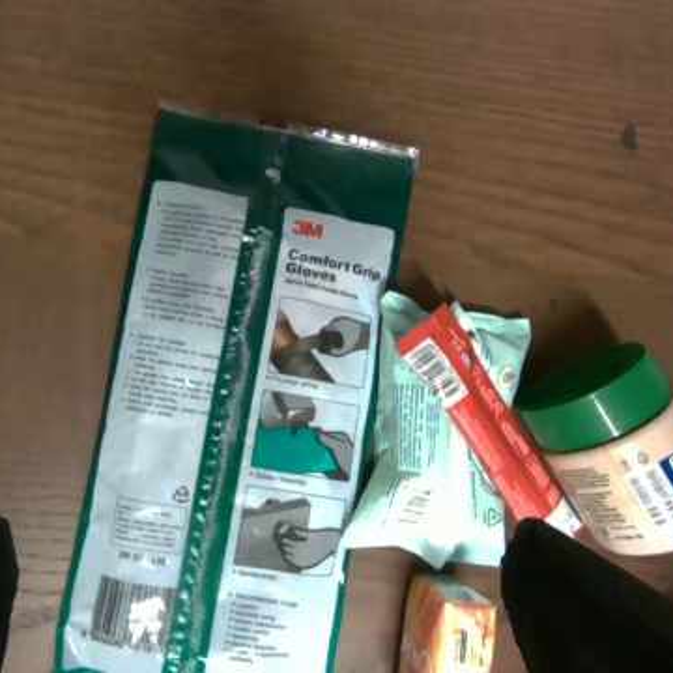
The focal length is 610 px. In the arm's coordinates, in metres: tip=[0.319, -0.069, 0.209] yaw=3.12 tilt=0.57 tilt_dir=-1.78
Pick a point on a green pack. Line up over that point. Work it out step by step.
Green pack: pixel (206, 580)
Going straight down, the gripper lands at: (203, 450)
Error right in the image ≈ 0.002 m
Error up in the image ≈ -0.062 m
Image right, in the arm's axes = (cos(yaw), sin(yaw)) = (cos(3.12), sin(3.12)) = (-1.000, 0.022)
Image up, in the arm's axes = (-sin(yaw), cos(yaw)) = (-0.022, -1.000)
Move = error right × image right + error up × image up = 0.002 × (-1.000, 0.022) + (-0.062) × (-0.022, -1.000) = (-0.001, 0.062) m
New position = tip + move = (0.319, -0.069) + (-0.001, 0.062) = (0.318, -0.007) m
Length of the move = √((-0.001)² + 0.062²) = 0.062 m
Lined up already (within 0.02 m)? 0.062 ≥ 0.02, so no
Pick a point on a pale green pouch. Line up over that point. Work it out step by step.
Pale green pouch: pixel (430, 505)
Going straight down, the gripper lands at: (203, 450)
Error right in the image ≈ 0.108 m
Error up in the image ≈ -0.025 m
Image right, in the arm's axes = (cos(yaw), sin(yaw)) = (cos(3.12), sin(3.12)) = (-1.000, 0.022)
Image up, in the arm's axes = (-sin(yaw), cos(yaw)) = (-0.022, -1.000)
Move = error right × image right + error up × image up = 0.108 × (-1.000, 0.022) + (-0.025) × (-0.022, -1.000) = (-0.107, 0.027) m
New position = tip + move = (0.319, -0.069) + (-0.107, 0.027) = (0.212, -0.042) m
Length of the move = √((-0.107)² + 0.027²) = 0.110 m
Lined up already (within 0.02 m)? 0.110 ≥ 0.02, so no
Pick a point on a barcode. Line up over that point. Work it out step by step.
Barcode: pixel (131, 608)
Going straight down, the gripper lands at: (203, 450)
Error right in the image ≈ -0.032 m
Error up in the image ≈ -0.075 m
Image right, in the arm's axes = (cos(yaw), sin(yaw)) = (cos(3.12), sin(3.12)) = (-1.000, 0.022)
Image up, in the arm's axes = (-sin(yaw), cos(yaw)) = (-0.022, -1.000)
Move = error right × image right + error up × image up = -0.032 × (-1.000, 0.022) + (-0.075) × (-0.022, -1.000) = (0.034, 0.074) m
New position = tip + move = (0.319, -0.069) + (0.034, 0.074) = (0.353, 0.005) m
Length of the move = √(0.034² + 0.074²) = 0.081 m
Lined up already (within 0.02 m)? 0.081 ≥ 0.02, so no
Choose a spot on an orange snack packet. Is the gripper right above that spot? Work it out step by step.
Orange snack packet: pixel (447, 638)
Going straight down, the gripper lands at: (203, 450)
Error right in the image ≈ 0.107 m
Error up in the image ≈ -0.079 m
Image right, in the arm's axes = (cos(yaw), sin(yaw)) = (cos(3.12), sin(3.12)) = (-1.000, 0.022)
Image up, in the arm's axes = (-sin(yaw), cos(yaw)) = (-0.022, -1.000)
Move = error right × image right + error up × image up = 0.107 × (-1.000, 0.022) + (-0.079) × (-0.022, -1.000) = (-0.105, 0.081) m
New position = tip + move = (0.319, -0.069) + (-0.105, 0.081) = (0.214, 0.012) m
Length of the move = √((-0.105)² + 0.081²) = 0.133 m
Lined up (within 0.02 m)? 0.133 ≥ 0.02, so no
